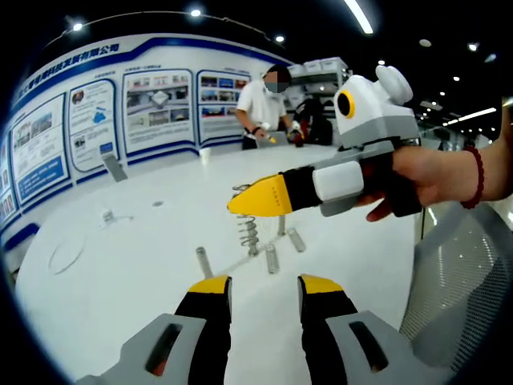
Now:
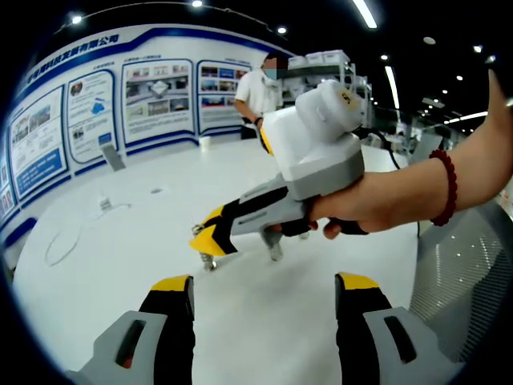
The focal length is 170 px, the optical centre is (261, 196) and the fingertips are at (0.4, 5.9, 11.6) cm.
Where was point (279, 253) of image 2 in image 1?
[275, 266]
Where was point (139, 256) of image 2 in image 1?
[144, 270]
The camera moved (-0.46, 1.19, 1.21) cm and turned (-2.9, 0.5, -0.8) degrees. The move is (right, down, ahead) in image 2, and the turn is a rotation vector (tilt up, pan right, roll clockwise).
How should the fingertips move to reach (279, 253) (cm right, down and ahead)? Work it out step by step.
In image 1: (275, 266)
Lens distortion: small
Without the rotation = (275, 266) rotated by (2.9, -0.5, 0.8) degrees = (272, 256)
Shift in x = 272 − 279 = -7 px, too small to triangulate
Estimated depth ≈ 22.6 cm
Right of the camera ≈ 2.5 cm
Down from the camera ≈ 7.8 cm
From the fingertips = (right, down, depth) − fingertips = (2.5, 7.8, 22.6) − (0.4, 5.9, 11.6) = (2.1, 1.9, 11.0) cm
Between the fingers? no
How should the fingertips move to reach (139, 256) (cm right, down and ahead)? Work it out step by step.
In image 1: (144, 270)
Lens distortion: too large to triangulate
Estimated depth ≈ 21.1 cm
Right of the camera ≈ -19.5 cm
Down from the camera ≈ 9.6 cm
From the fingertips = (right, down, depth) − fingertips = (-19.5, 9.6, 21.1) − (0.4, 5.9, 11.6) = (-19.9, 3.7, 9.5) cm
Between the fingers? no
